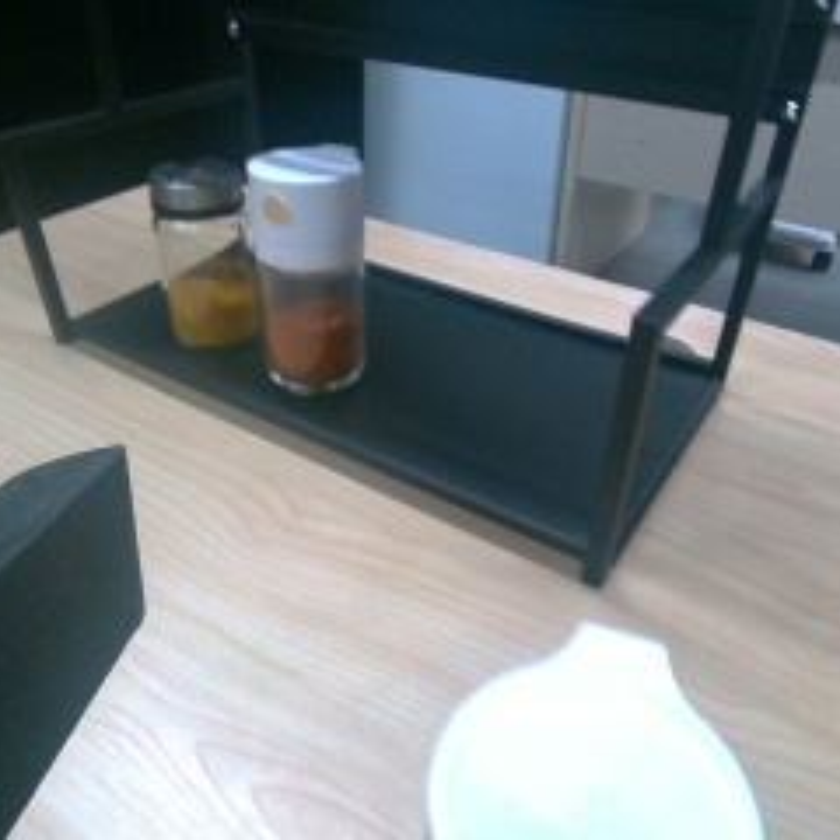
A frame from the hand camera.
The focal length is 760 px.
Does sliding the white lid at pixel x=579, y=754 across to the white cap at pixel x=302, y=208 bring it closer to the camera or take it farther from the camera?
farther
In the photo, does the metal-lidded jar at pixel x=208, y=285 lie right or left of the white lid at pixel x=579, y=754?
left
Against the white lid at pixel x=579, y=754 as a reference, what is the depth of the metal-lidded jar relative to the camera? Answer farther or closer.
farther
With respect to the white lid at pixel x=579, y=754, does the metal lid at pixel x=201, y=183 appear down or up in the frame?
up
